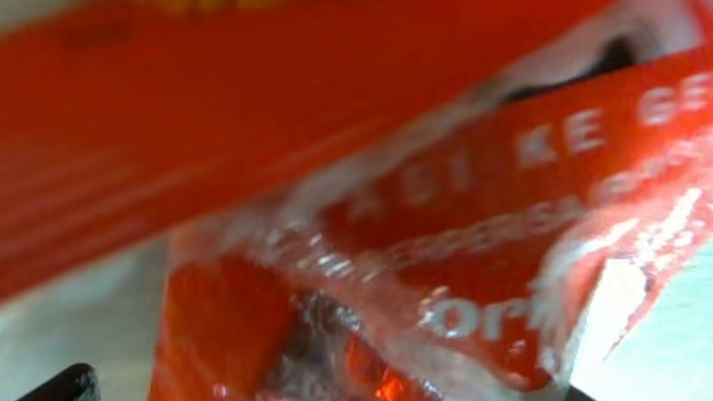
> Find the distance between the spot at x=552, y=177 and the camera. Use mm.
About 87 mm
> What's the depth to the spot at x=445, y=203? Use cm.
About 8.7 cm
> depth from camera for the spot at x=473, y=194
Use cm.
About 8.7 cm
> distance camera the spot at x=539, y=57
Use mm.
About 82 mm
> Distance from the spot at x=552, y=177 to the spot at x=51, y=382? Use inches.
About 3.2 in
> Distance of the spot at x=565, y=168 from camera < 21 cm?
Yes
